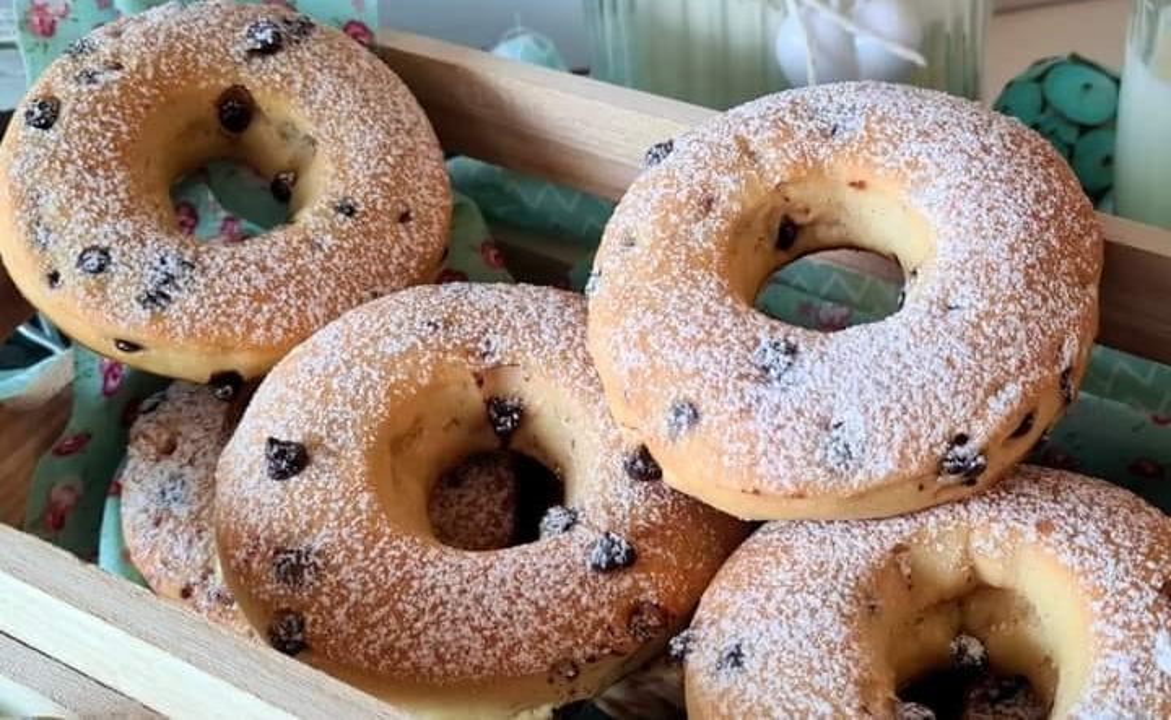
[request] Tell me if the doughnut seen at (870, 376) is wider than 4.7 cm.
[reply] Yes.
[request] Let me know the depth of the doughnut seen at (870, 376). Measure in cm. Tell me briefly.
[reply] It's roughly 38.5 cm from the lens.
